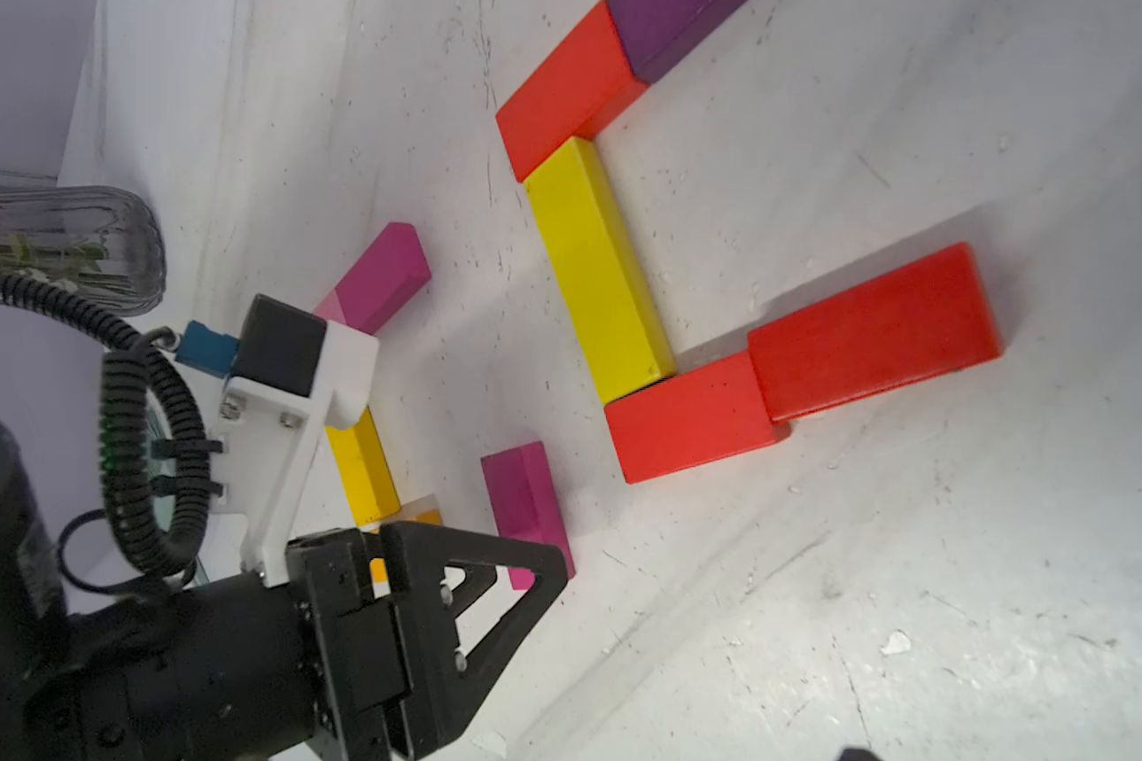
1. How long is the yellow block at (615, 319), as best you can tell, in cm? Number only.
8.9
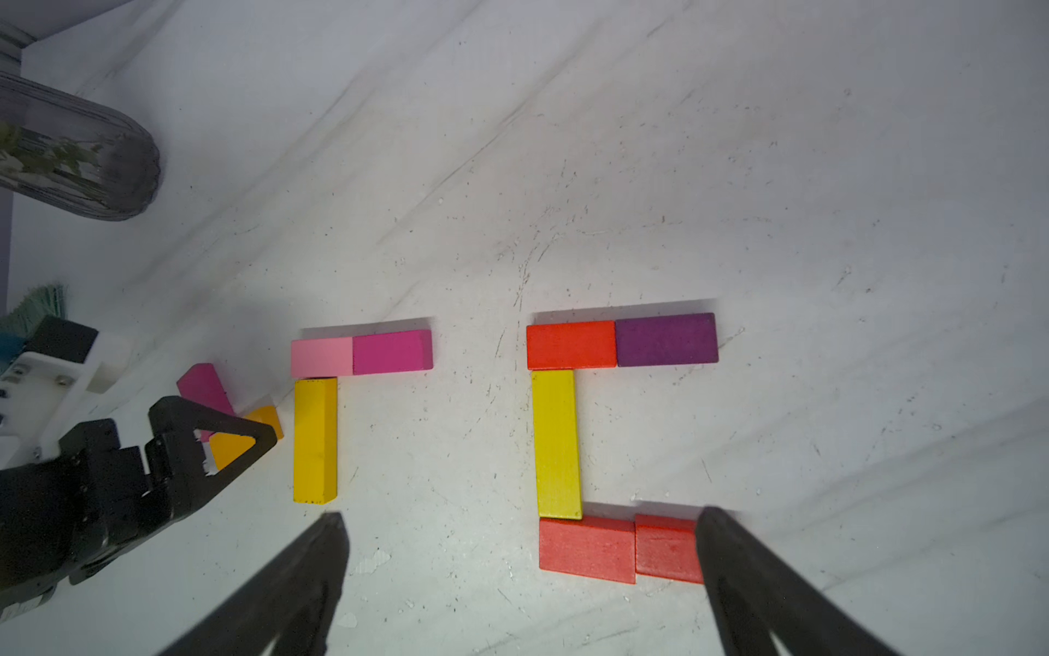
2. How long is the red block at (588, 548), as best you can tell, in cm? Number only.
5.9
